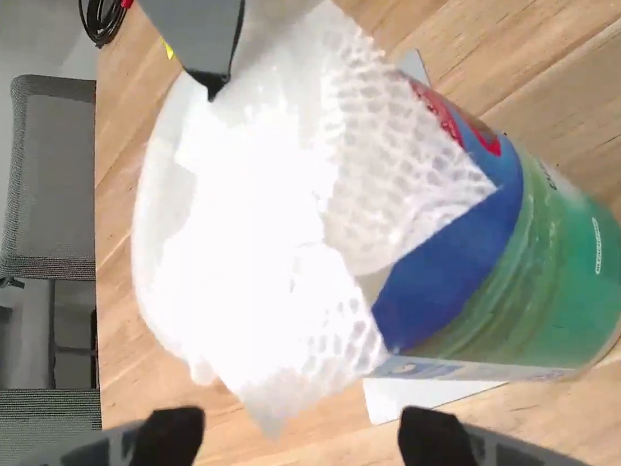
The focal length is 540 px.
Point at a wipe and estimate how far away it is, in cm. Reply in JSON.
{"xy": [285, 195], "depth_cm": 12.5}
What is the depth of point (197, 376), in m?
0.153
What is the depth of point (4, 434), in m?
0.791
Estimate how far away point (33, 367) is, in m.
1.926
